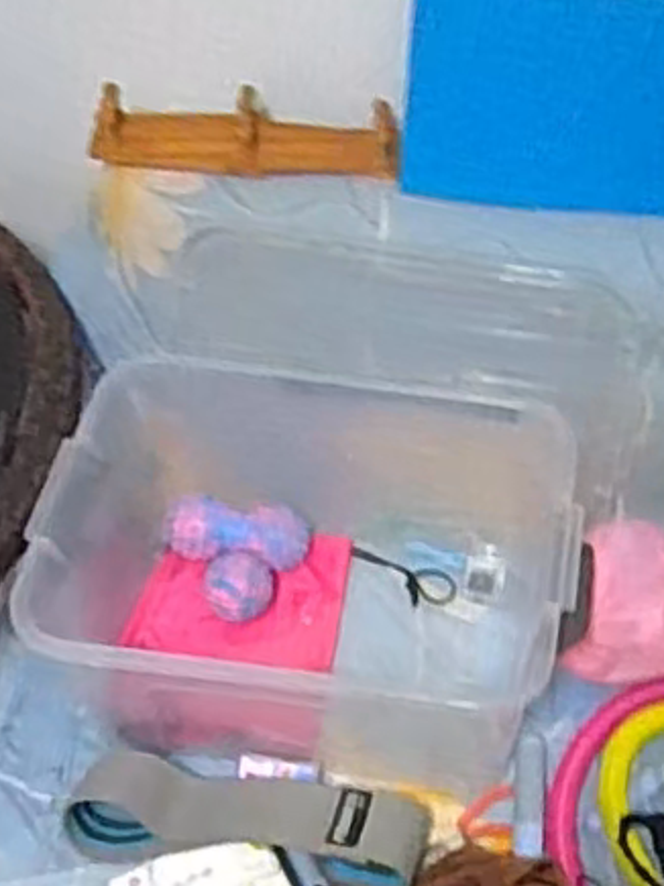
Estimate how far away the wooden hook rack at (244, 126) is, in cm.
119.1
